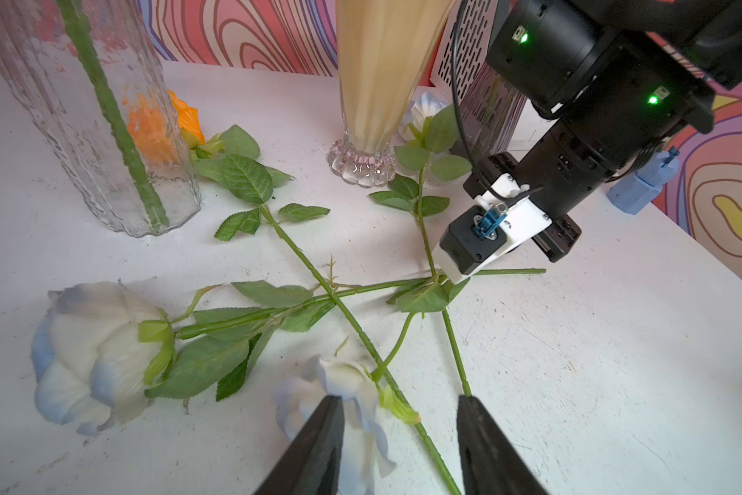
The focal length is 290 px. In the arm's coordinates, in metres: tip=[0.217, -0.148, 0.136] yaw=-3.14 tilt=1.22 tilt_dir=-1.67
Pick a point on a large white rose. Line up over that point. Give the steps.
Large white rose: at (89, 354)
Going straight down, the gripper lands at: (347, 469)
Offset right in the picture ≈ -0.137 m
Offset up in the picture ≈ 0.033 m
Picture right, in the arm's axes = (cos(yaw), sin(yaw)) = (cos(-3.14), sin(-3.14)) = (-1.000, -0.002)
Picture up, in the arm's axes = (-sin(yaw), cos(yaw)) = (0.002, -1.000)
Move = offset right × picture right + offset up × picture up = -0.137 × (-1.000, -0.002) + 0.033 × (0.002, -1.000) = (0.137, -0.033) m
Target = tip + move = (0.217, -0.148) + (0.137, -0.033) = (0.354, -0.181) m
Distance to move = √(0.137² + (-0.033)²) = 0.141 m
Lined up before moving (within 0.02 m)? 0.141 ≥ 0.02, so no
